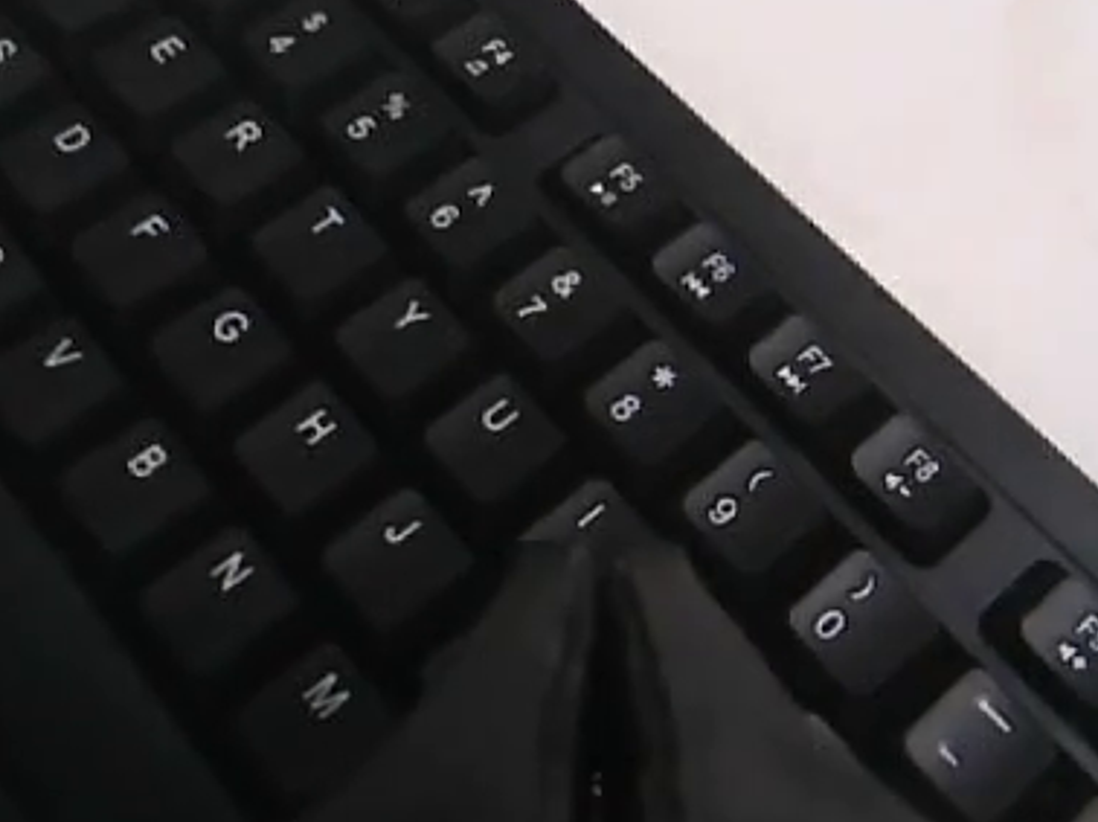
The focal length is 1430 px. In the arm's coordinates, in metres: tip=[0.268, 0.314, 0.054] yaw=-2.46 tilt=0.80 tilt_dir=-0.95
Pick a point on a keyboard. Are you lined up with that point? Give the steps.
Keyboard: at (175, 248)
Spot straight below the gripper: (550, 793)
Offset right in the picture ≈ -0.053 m
Offset up in the picture ≈ 0.070 m
Picture right, in the arm's axes = (cos(yaw), sin(yaw)) = (cos(-2.46), sin(-2.46)) = (-0.777, -0.630)
Picture up, in the arm's axes = (-sin(yaw), cos(yaw)) = (0.630, -0.777)
Move = offset right × picture right + offset up × picture up = -0.053 × (-0.777, -0.630) + 0.070 × (0.630, -0.777) = (0.085, -0.021) m
Target = tip + move = (0.268, 0.314) + (0.085, -0.021) = (0.353, 0.293) m
Distance to move = √(0.085² + (-0.021)²) = 0.088 m
Lined up (within 0.02 m)? 0.088 ≥ 0.02, so no
